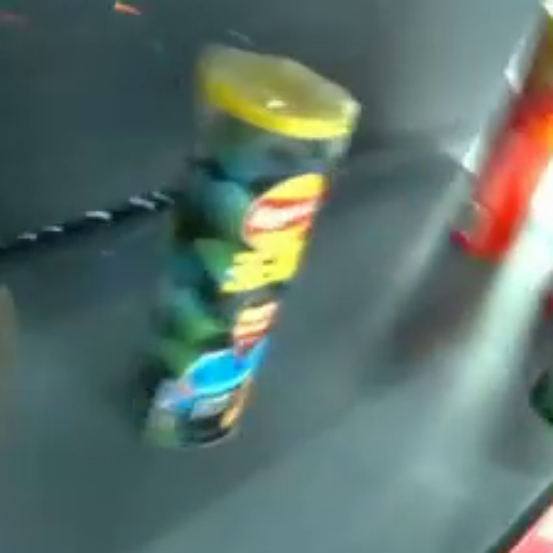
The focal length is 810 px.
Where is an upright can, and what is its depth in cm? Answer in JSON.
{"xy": [224, 266], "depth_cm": 37.3}
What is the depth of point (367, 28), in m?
0.631
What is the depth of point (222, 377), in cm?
42.1
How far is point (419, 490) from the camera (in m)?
0.471
